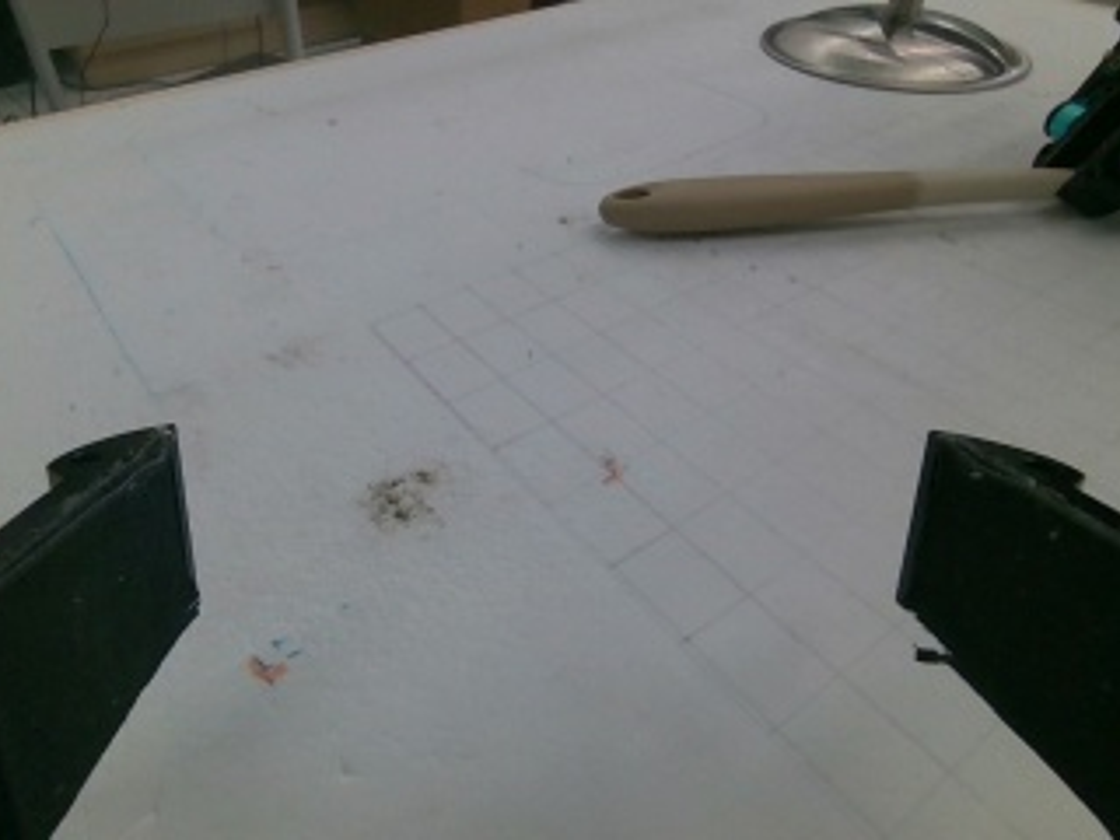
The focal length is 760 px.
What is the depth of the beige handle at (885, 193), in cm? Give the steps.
Actual span ≈ 18.4 cm
Edges: (600, 213), (1061, 182)
Span in pixels = √((1061 - 600)² + (213 - 182)²) = 462 px
Depth = focal length · actual span / span in pixels = 760 · 18.4 / 462 = 30.3 cm
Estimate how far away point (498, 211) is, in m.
0.31
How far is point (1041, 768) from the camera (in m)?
0.14
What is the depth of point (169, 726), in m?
0.15
